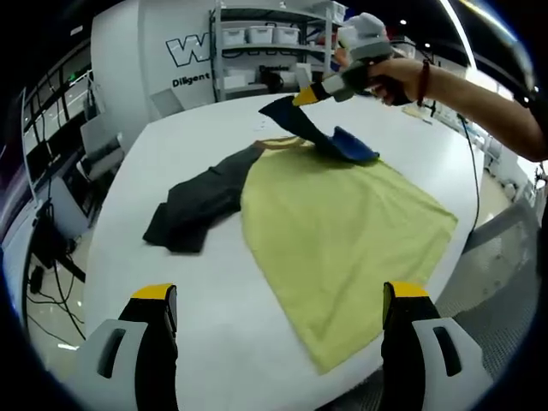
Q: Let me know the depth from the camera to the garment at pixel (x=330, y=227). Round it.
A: 0.24 meters.
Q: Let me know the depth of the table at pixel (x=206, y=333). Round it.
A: 0.14 meters.
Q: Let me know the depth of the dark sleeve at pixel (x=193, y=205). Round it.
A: 0.26 meters.
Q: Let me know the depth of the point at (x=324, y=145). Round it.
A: 0.35 meters.
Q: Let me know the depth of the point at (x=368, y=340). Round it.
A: 0.13 meters.
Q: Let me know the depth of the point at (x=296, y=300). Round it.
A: 0.17 meters.
